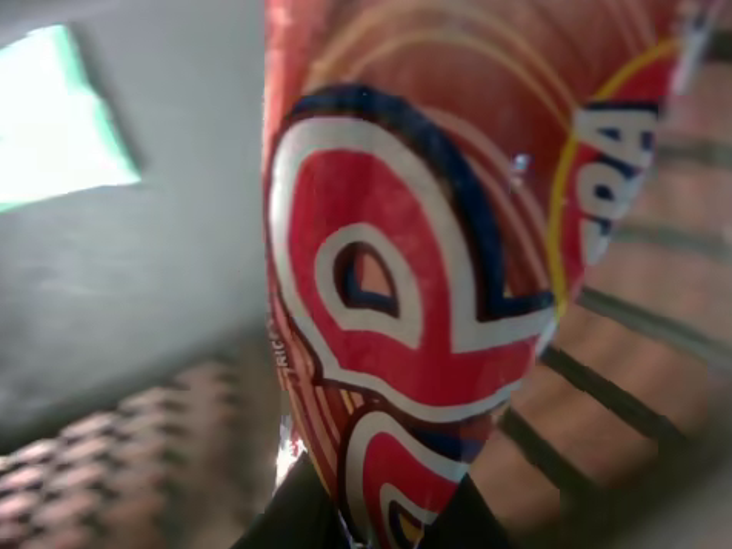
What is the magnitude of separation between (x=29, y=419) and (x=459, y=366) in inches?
13.78

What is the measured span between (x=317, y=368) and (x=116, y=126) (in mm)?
279

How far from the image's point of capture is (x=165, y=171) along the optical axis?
0.982 feet

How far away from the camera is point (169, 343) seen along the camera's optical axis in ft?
1.056

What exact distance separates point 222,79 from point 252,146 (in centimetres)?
4.2

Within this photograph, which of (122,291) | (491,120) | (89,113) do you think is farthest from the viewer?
(122,291)

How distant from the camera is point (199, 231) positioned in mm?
312

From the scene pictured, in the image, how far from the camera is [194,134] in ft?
0.980

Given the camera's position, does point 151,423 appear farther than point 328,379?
Yes

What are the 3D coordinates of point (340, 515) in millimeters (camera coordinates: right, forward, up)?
(-3, 63, -31)

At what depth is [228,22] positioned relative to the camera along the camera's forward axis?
0.288 meters

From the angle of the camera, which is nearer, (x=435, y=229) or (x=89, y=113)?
(x=435, y=229)

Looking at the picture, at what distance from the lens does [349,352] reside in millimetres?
59

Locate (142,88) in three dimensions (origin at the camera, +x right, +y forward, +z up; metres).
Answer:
(-0.128, 0.285, 0.107)

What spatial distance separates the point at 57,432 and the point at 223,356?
0.114 m

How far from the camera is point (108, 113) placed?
282 millimetres

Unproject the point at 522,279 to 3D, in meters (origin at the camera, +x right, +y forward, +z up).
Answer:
(0.015, 0.050, 0.000)

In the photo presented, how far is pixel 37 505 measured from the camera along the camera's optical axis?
267mm

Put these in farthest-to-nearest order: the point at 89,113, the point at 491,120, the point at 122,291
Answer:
the point at 122,291, the point at 89,113, the point at 491,120

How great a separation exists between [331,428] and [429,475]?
0.044ft

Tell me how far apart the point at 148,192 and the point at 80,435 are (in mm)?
153

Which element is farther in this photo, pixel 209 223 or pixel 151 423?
pixel 209 223

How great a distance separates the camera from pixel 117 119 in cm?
28.5
